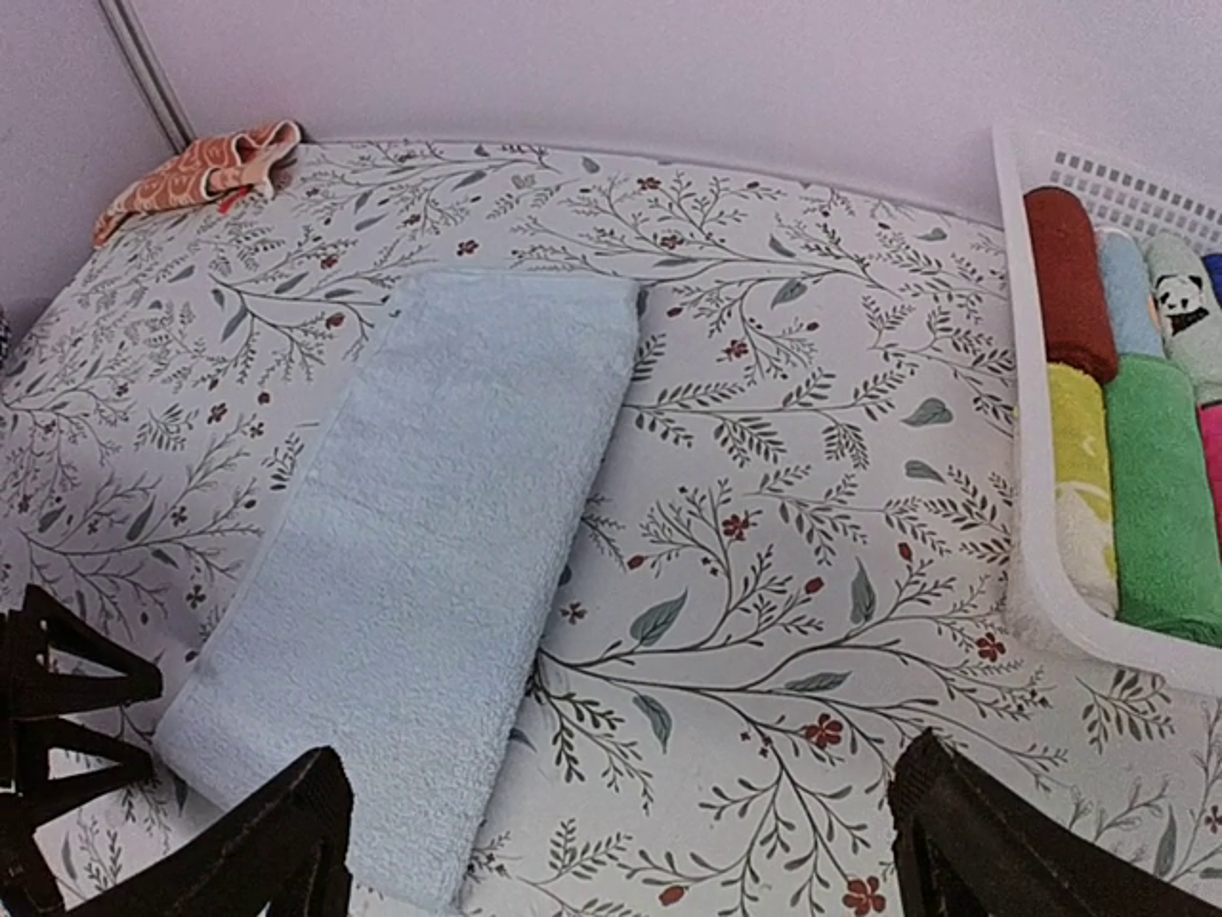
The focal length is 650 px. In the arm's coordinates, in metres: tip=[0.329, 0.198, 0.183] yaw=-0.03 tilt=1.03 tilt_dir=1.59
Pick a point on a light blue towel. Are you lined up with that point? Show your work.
Light blue towel: pixel (379, 639)
Going straight down, the gripper lands at: (663, 819)
Offset right in the image ≈ -0.134 m
Offset up in the image ≈ 0.083 m
Image right, in the arm's axes = (cos(yaw), sin(yaw)) = (cos(-0.03), sin(-0.03)) = (1.000, -0.030)
Image up, in the arm's axes = (-sin(yaw), cos(yaw)) = (0.030, 1.000)
Move = offset right * image right + offset up * image up = -0.134 * (1.000, -0.030) + 0.083 * (0.030, 1.000) = (-0.132, 0.087) m
Goal = tip + move = (0.329, 0.198) + (-0.132, 0.087) = (0.197, 0.285) m
Distance to move = sqrt((-0.132)^2 + 0.087^2) = 0.158 m
Lined up (within 0.02 m)? 0.158 >= 0.02, so no
